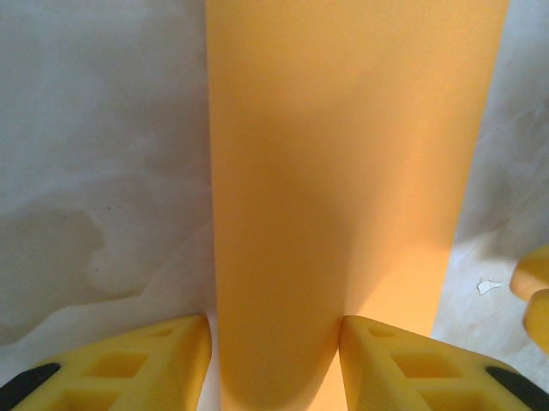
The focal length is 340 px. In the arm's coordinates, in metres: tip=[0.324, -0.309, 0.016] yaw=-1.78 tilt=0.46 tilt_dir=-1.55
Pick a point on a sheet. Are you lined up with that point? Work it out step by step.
Sheet: pixel (343, 128)
Where the gripper would land: (271, 331)
Gap right in the image ≈ 0.020 m
Gap up in the image ≈ 0.053 m
Image right, in the arm's axes = (cos(yaw), sin(yaw)) = (cos(-1.78), sin(-1.78)) = (-0.208, -0.978)
Image up, in the arm's axes = (-sin(yaw), cos(yaw)) = (0.978, -0.208)
Move = gap right × image right + gap up × image up = 0.020 × (-0.208, -0.978) + 0.053 × (0.978, -0.208) = (0.048, -0.031) m
Target = tip + move = (0.324, -0.309) + (0.048, -0.031) = (0.372, -0.340) m
Distance to move = √(0.048² + (-0.031)²) = 0.057 m
Lined up (within 0.02 m)? 0.057 ≥ 0.02, so no
